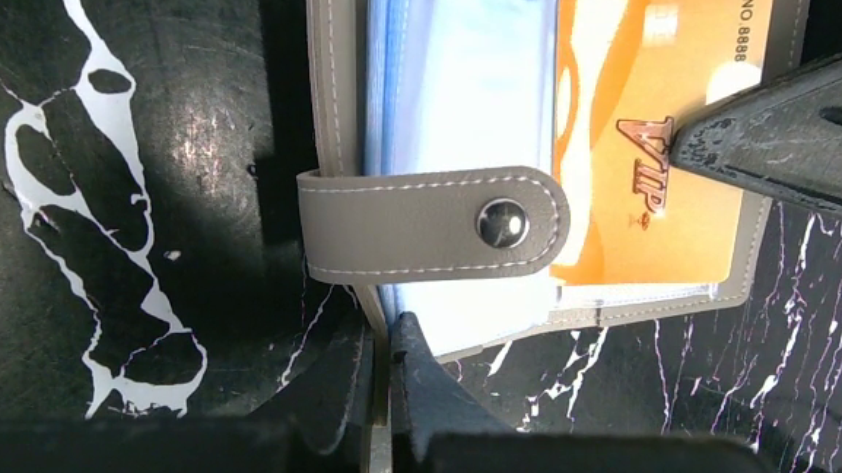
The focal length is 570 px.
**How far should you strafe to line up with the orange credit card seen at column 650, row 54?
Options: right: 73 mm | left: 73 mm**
right: 73 mm

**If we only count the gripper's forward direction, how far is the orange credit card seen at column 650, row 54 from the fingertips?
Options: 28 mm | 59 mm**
59 mm

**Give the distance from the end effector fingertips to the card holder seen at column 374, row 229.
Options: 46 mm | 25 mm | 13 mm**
46 mm

